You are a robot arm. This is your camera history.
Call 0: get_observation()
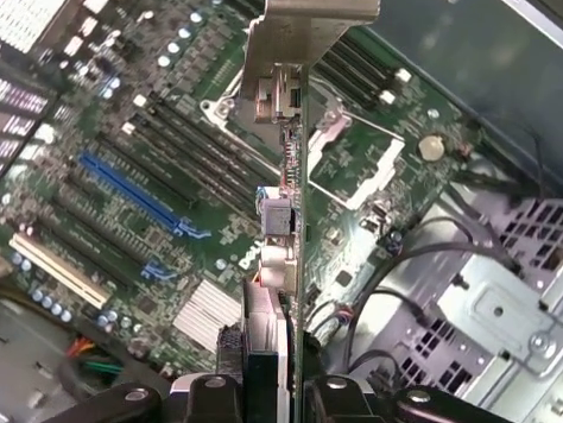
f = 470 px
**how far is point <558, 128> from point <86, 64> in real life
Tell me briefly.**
Straight line: 13.1 in.

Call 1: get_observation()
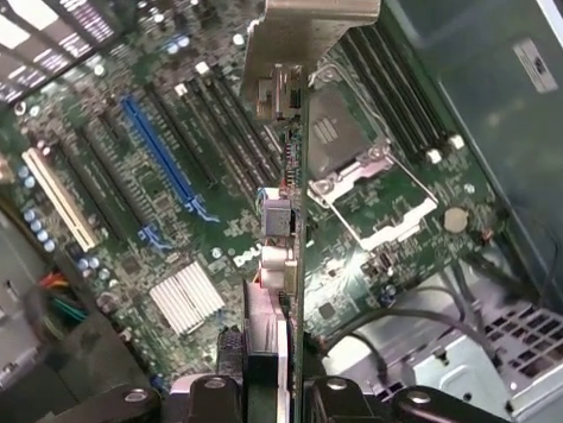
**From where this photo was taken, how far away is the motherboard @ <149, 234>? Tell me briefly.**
Maybe 13.4 in.

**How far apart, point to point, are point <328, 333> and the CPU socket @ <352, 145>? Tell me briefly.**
Around 5.9 in.

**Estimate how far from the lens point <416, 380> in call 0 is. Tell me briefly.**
I'd say 14.3 in.

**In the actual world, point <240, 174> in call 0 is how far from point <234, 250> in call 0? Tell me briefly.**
Roughly 2.4 in.

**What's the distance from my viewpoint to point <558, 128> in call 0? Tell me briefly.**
Somewhere near 12.2 in.

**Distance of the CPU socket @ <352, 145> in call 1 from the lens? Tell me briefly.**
About 14.4 in from the camera.

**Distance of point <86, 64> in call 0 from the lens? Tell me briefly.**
About 13.6 in from the camera.

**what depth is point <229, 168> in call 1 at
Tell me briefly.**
The camera is 14.0 in from point <229, 168> in call 1.

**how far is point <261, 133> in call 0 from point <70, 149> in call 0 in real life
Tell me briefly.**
~5.9 in

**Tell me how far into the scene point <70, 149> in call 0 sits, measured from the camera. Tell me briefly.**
I'd say 13.8 in.

